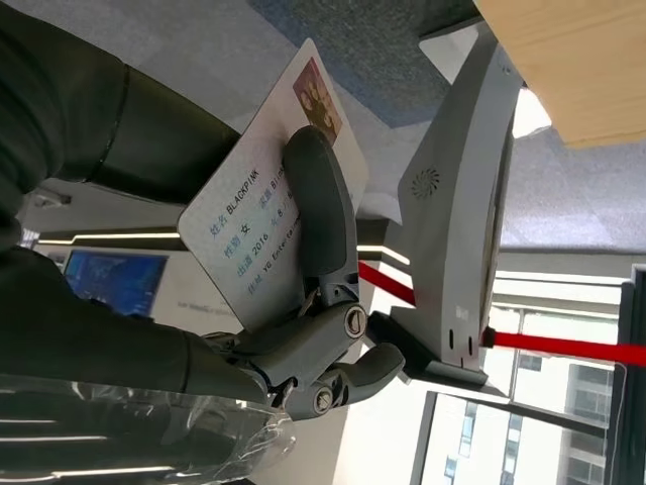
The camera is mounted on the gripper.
<question>depth of the surface at column 420, row 259
(A) 1.98 m (B) 1.19 m (C) 0.43 m (D) 0.72 m</question>
<answer>B</answer>
<question>depth of the surface at column 550, row 288
(A) 7.47 m (B) 15.04 m (C) 3.71 m (D) 30.27 m</question>
<answer>C</answer>
<question>depth of the surface at column 539, row 58
(A) 0.35 m (B) 0.69 m (C) 0.18 m (D) 1.36 m</question>
<answer>A</answer>
<question>depth of the surface at column 539, row 262
(A) 5.69 m (B) 3.56 m</question>
<answer>B</answer>
<question>depth of the surface at column 444, row 178
(A) 0.72 m (B) 2.13 m (C) 0.42 m (D) 1.24 m</question>
<answer>D</answer>
<question>depth of the surface at column 463, row 195
(A) 1.23 m (B) 0.85 m</question>
<answer>A</answer>
<question>The surface at column 433, row 343 — depth?
(A) 0.38 m (B) 1.08 m (C) 0.64 m</question>
<answer>B</answer>
